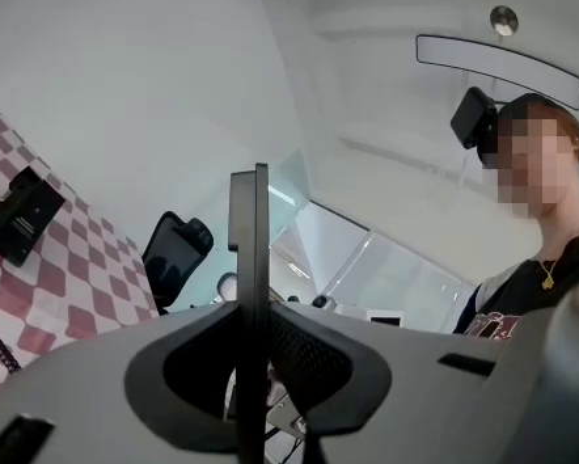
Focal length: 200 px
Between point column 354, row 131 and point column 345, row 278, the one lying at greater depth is point column 354, row 131.
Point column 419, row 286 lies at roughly 1.9 metres from the camera.
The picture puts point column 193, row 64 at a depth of 0.9 metres.
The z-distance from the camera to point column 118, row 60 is 0.6 metres.
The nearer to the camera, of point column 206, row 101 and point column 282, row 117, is point column 206, row 101.
